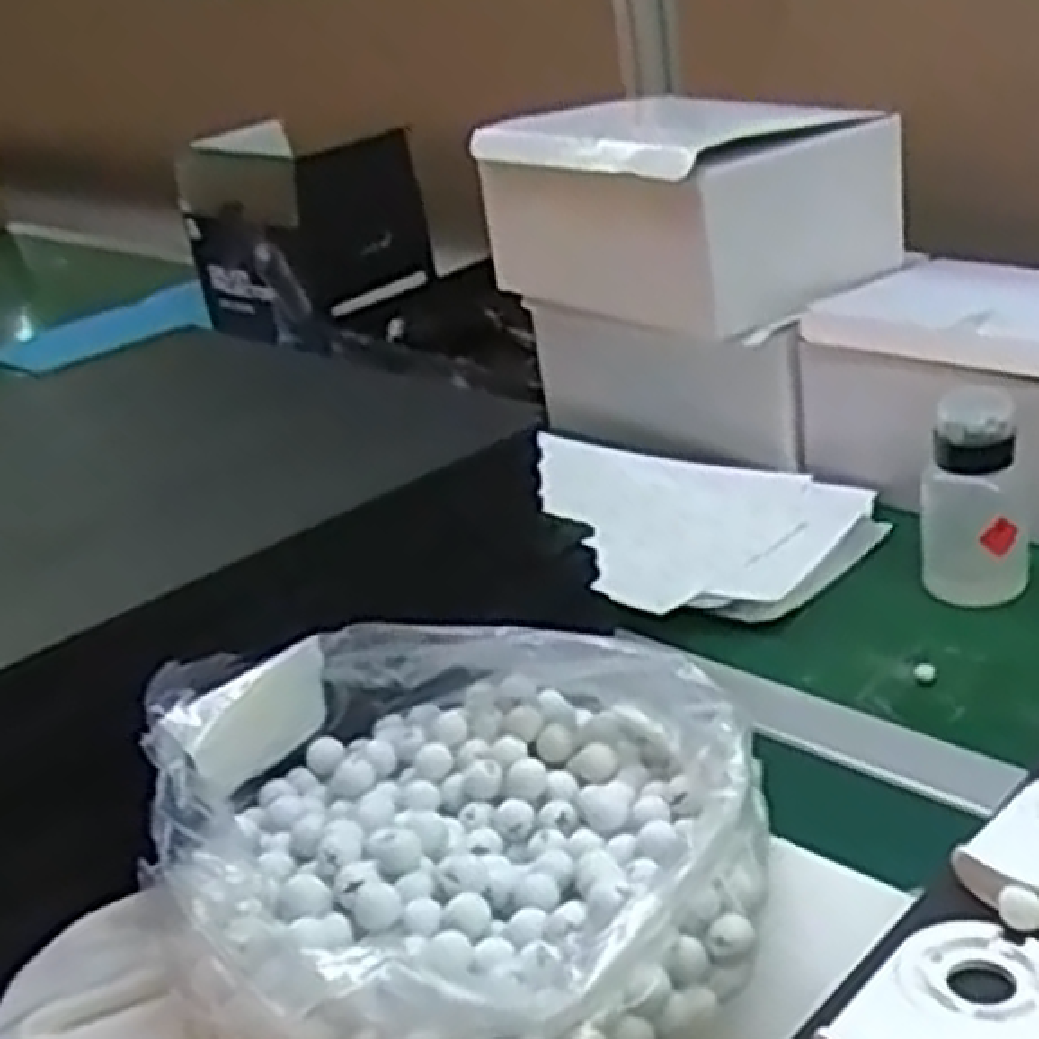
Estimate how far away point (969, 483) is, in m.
0.769
